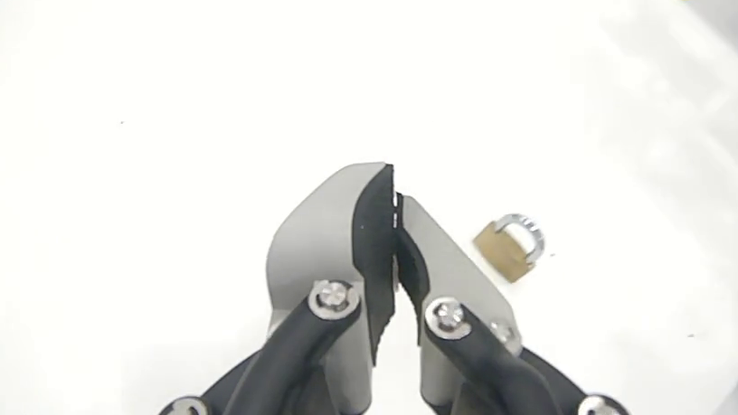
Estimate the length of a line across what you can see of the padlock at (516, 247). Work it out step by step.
Physical size ≈ 4.3 cm
Opposite edges: (490, 221), (534, 265)
Size in the image = √((534 - 490)² + (265 - 221)²) = 62 px
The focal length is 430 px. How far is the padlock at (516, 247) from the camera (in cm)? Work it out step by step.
Distance = focal length · physical size / size in the image = 430 · 4.3 / 62 = 29.8 cm
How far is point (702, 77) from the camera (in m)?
0.516
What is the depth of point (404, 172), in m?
0.358
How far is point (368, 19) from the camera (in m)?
0.429
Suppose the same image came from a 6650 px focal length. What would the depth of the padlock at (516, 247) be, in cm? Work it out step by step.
Distance = focal length · physical size / size in the image = 6650 · 4.3 / 62 = 461.2 cm
